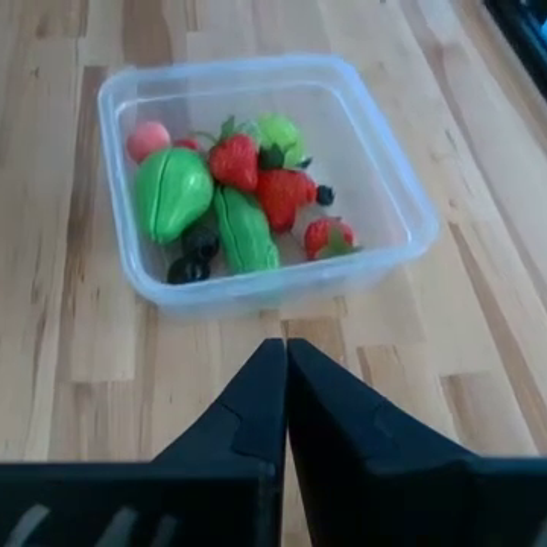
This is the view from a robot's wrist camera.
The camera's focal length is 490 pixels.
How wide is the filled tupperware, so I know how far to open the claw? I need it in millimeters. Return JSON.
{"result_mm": 172}
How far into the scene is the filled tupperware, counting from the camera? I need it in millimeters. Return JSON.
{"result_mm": 336}
